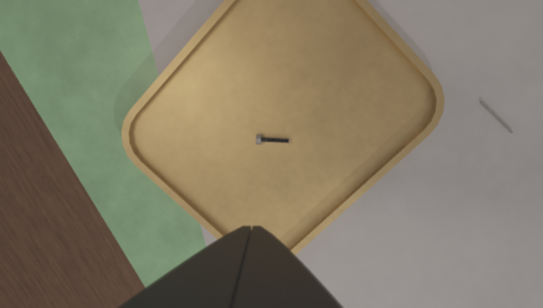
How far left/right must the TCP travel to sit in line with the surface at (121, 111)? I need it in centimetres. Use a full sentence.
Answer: Seen from the wrist camera, the surface at (121, 111) is offset from the fingertips by 15.7 centimetres left.
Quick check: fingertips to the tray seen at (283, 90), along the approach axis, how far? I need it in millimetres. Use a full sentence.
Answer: Ignoring sideways offset, the tray seen at (283, 90) is ahead of the fingertips along the tool axis by 196 millimetres.
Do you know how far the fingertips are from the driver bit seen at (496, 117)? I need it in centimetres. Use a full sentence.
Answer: The distance separating the driver bit seen at (496, 117) from the fingertips is 30.8 centimetres.
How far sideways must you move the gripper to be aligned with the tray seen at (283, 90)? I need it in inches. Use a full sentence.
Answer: To be in line with the tray seen at (283, 90), the fingertips should slide 0.7 inches right.
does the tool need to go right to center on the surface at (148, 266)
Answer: no
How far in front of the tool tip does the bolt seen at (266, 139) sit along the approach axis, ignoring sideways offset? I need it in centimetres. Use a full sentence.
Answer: For the fingertips to be even with the bolt seen at (266, 139), the arm must advance 19.0 centimetres.
